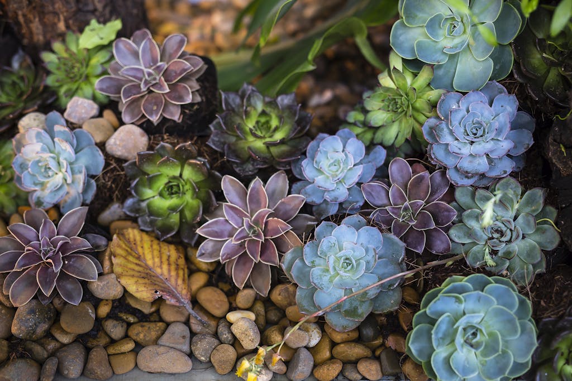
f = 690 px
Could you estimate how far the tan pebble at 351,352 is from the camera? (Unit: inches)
The tan pebble at 351,352 sits 23 in from the camera.
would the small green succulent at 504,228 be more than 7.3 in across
no
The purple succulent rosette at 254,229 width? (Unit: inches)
The breadth of the purple succulent rosette at 254,229 is about 4 in.
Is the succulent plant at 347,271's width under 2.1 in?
no
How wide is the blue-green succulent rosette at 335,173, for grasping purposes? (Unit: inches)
Edge to edge, the blue-green succulent rosette at 335,173 spans 3 in.
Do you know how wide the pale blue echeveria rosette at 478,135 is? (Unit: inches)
The pale blue echeveria rosette at 478,135 has a width of 4 in.
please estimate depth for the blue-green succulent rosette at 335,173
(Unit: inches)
The camera is separated from the blue-green succulent rosette at 335,173 by 24 in.
